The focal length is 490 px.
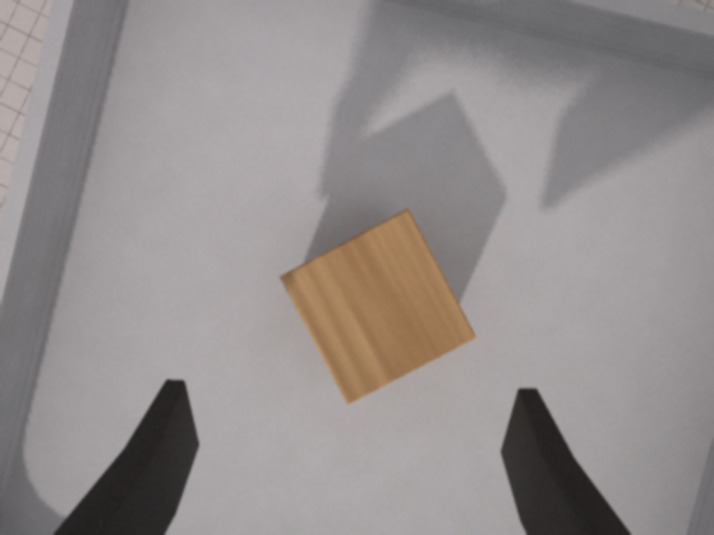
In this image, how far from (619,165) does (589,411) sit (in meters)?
0.092

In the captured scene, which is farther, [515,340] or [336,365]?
[515,340]

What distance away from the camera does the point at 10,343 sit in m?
0.169

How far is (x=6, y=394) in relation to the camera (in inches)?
6.82

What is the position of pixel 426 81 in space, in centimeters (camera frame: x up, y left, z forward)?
(6.9, -2.6, 18.1)

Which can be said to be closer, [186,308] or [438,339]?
[438,339]

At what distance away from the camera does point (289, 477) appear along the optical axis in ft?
0.605

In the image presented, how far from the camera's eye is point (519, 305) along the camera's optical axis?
181mm

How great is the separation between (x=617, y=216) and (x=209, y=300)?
0.507 feet

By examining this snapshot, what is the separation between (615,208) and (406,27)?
10.2 centimetres

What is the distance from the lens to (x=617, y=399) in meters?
0.181

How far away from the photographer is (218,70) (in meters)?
0.183

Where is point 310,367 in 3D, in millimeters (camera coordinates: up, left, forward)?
(-37, 18, 183)

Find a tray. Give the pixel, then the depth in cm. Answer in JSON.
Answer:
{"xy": [308, 156], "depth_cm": 18.2}

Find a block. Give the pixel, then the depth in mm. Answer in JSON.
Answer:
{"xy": [378, 307], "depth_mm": 140}

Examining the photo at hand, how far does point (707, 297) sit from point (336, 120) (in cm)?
15.1

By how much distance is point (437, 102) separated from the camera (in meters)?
0.181

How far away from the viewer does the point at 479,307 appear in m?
0.182
